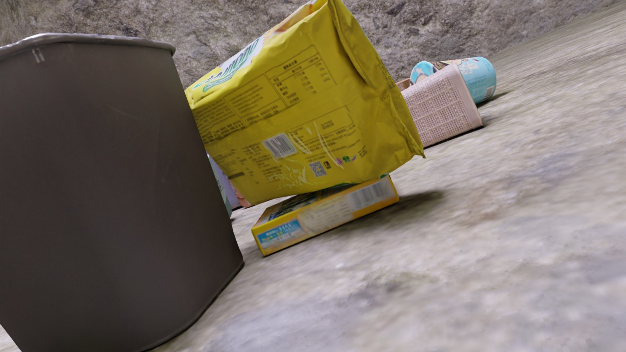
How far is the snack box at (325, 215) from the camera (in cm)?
45.2
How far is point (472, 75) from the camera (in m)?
0.738
